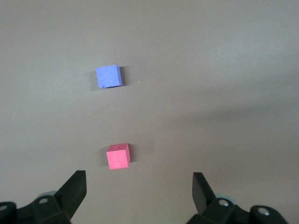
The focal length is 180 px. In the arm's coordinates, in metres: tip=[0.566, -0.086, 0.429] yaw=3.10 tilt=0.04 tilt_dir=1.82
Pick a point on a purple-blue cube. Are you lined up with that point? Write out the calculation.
Purple-blue cube: pixel (109, 76)
Spot straight below the gripper: (146, 116)
Offset right in the image ≈ -0.104 m
Offset up in the image ≈ 0.126 m
Image right, in the arm's axes = (cos(yaw), sin(yaw)) = (cos(3.10), sin(3.10)) = (-0.999, 0.042)
Image up, in the arm's axes = (-sin(yaw), cos(yaw)) = (-0.042, -0.999)
Move = offset right × image right + offset up × image up = -0.104 × (-0.999, 0.042) + 0.126 × (-0.042, -0.999) = (0.099, -0.130) m
Target = tip + move = (0.566, -0.086) + (0.099, -0.130) = (0.665, -0.216) m
Distance to move = √(0.099² + (-0.130)²) = 0.163 m
Lined up (within 0.02 m)? 0.163 ≥ 0.02, so no
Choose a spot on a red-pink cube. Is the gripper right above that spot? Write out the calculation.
Red-pink cube: pixel (118, 156)
Spot straight below the gripper: (146, 116)
Offset right in the image ≈ -0.087 m
Offset up in the image ≈ -0.116 m
Image right, in the arm's axes = (cos(yaw), sin(yaw)) = (cos(3.10), sin(3.10)) = (-0.999, 0.042)
Image up, in the arm's axes = (-sin(yaw), cos(yaw)) = (-0.042, -0.999)
Move = offset right × image right + offset up × image up = -0.087 × (-0.999, 0.042) + (-0.116) × (-0.042, -0.999) = (0.092, 0.112) m
Target = tip + move = (0.566, -0.086) + (0.092, 0.112) = (0.658, 0.026) m
Distance to move = √(0.092² + 0.112²) = 0.145 m
Lined up (within 0.02 m)? 0.145 ≥ 0.02, so no
